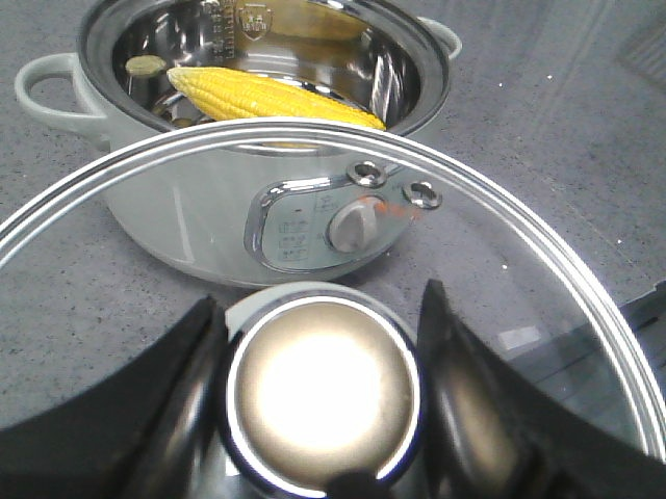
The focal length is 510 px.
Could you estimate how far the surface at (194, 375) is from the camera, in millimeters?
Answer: approx. 92 mm
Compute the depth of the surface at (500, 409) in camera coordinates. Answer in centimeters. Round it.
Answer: approx. 8 cm
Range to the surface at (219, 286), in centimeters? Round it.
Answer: approx. 37 cm
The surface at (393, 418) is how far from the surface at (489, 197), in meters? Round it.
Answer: approx. 0.11 m
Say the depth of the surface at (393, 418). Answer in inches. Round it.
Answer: approx. 4 in
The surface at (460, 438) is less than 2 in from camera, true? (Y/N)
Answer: N
